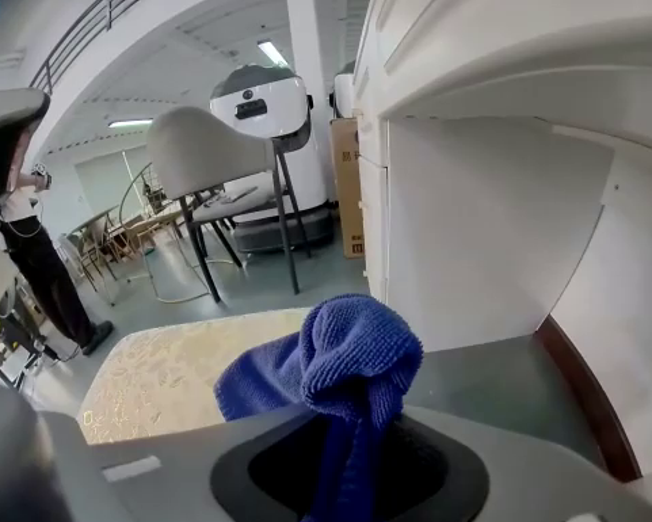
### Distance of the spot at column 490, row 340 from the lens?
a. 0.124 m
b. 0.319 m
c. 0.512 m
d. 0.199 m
c

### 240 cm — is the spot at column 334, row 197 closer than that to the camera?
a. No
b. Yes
b

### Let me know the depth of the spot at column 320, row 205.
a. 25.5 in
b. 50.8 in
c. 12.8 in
b

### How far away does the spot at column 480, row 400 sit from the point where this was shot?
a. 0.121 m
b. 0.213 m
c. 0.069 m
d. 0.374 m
d

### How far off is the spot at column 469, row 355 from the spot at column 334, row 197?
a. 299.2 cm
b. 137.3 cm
b

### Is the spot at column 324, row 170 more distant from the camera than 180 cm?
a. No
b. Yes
a

